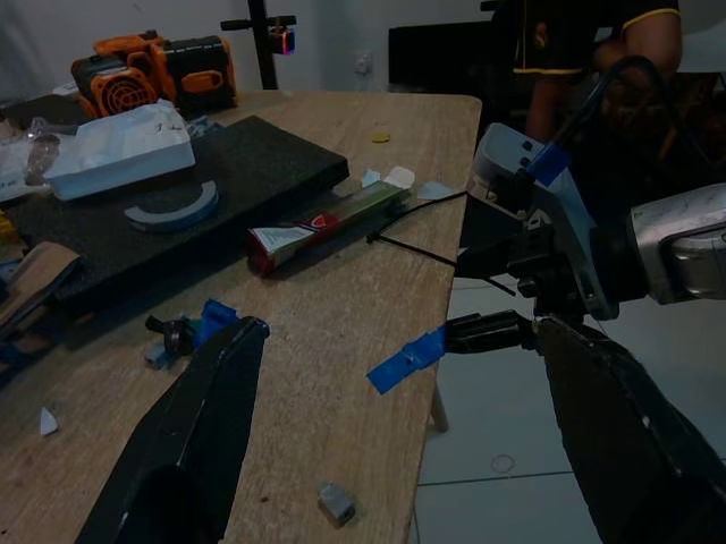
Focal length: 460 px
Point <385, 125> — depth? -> 0.538 m.
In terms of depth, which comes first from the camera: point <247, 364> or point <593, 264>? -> Point <247, 364>.
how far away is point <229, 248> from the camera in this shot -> 0.338 m.
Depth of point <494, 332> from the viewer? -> 0.280 m.
